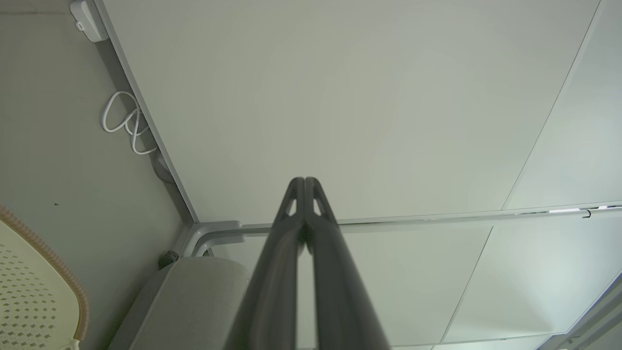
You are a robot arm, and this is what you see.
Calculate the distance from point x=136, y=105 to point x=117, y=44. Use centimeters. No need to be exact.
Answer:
19
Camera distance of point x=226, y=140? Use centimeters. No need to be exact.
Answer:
73
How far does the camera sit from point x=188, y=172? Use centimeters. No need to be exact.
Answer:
80
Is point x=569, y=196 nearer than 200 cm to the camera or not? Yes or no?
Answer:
yes
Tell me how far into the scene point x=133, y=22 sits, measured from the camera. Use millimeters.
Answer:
554
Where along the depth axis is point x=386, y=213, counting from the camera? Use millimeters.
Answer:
904
